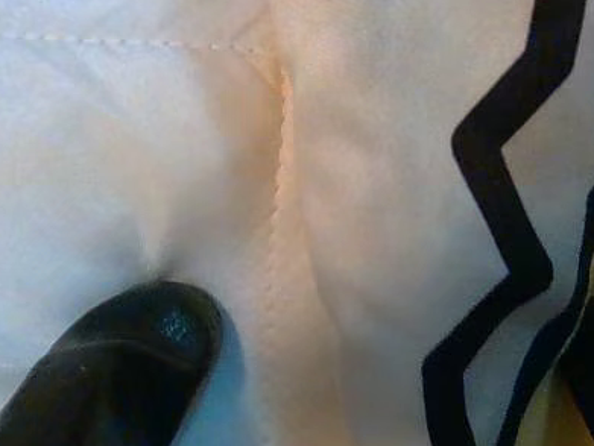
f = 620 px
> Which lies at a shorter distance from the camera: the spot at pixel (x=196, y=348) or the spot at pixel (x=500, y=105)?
the spot at pixel (x=500, y=105)
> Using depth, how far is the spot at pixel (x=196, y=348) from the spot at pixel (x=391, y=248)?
3 centimetres
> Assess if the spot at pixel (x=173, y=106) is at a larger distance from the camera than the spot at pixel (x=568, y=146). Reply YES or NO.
YES
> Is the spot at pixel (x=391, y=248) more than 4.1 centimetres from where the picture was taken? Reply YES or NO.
YES
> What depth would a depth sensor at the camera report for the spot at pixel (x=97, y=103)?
9 centimetres
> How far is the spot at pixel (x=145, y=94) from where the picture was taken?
9 centimetres
